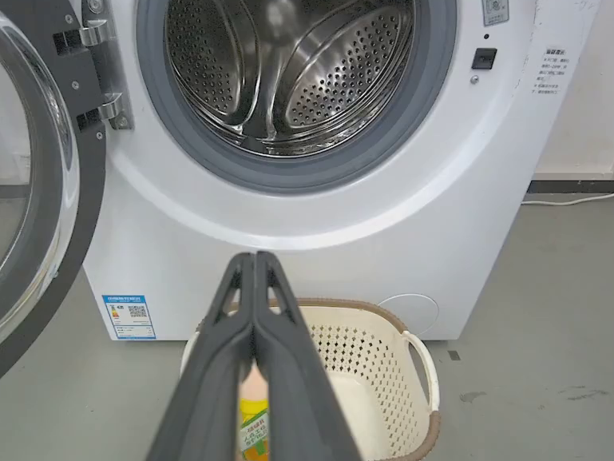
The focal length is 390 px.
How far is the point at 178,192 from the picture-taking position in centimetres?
50.5

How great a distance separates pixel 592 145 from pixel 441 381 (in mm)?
847

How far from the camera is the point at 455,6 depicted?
412 millimetres

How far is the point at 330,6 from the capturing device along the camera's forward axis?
72.9cm

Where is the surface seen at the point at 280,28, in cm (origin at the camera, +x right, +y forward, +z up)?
(-5.2, 74.0, 38.2)

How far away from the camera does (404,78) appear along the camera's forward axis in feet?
1.54

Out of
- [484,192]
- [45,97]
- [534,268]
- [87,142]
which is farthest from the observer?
[534,268]

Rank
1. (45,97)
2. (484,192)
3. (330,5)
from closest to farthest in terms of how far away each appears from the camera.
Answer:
1. (45,97)
2. (484,192)
3. (330,5)

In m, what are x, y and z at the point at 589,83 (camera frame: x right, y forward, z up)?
(0.687, 1.009, 0.359)

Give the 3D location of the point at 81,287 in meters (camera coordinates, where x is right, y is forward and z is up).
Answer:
(-0.486, 0.785, -0.123)

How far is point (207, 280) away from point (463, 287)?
1.275 ft

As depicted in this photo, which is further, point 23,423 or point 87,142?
point 23,423

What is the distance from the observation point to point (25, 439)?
52.4 cm

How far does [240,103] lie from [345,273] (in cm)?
44.5

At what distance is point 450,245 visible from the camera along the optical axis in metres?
0.57

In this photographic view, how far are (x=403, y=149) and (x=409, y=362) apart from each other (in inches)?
10.92

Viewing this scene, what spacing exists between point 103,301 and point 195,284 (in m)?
0.16

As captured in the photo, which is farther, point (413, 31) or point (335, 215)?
point (335, 215)

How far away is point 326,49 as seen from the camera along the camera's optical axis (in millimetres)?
767

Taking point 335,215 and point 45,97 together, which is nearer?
point 45,97

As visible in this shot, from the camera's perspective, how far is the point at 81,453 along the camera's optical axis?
51.7cm

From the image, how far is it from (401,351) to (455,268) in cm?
14.9

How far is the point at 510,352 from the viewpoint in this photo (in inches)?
28.46
